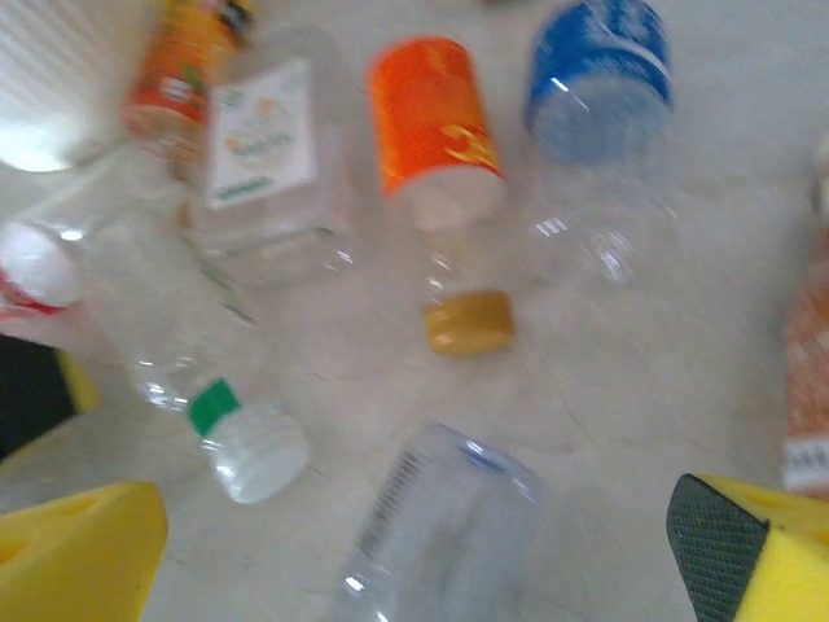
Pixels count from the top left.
> Moving your eyes upward from the bottom of the picture, which do you hit first: the orange NFC bottle @ [442, 178] or the yellow cap @ [468, 324]?
1. the orange NFC bottle
2. the yellow cap
2.
> If a robot planned a grasp for the yellow cap @ [468, 324] assuming it was the size of the orange NFC bottle @ [442, 178], would it overestimate or underestimate the object's width?
1. underestimate
2. overestimate
2.
> When sorting by increasing size, is it an error if the yellow cap @ [468, 324] comes later than the orange NFC bottle @ [442, 178]?
1. yes
2. no
1.
